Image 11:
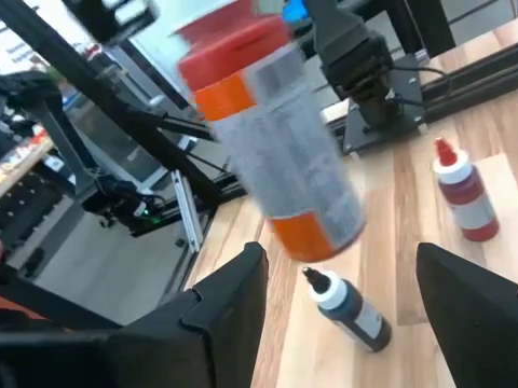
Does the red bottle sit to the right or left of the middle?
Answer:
right
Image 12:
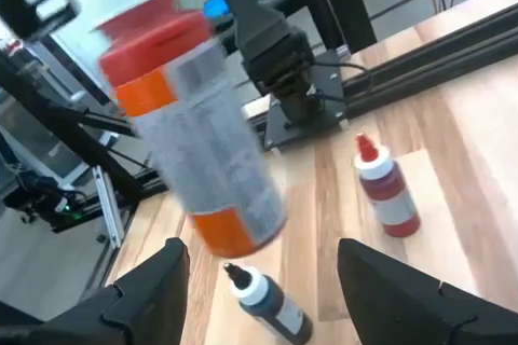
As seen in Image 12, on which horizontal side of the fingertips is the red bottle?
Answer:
right
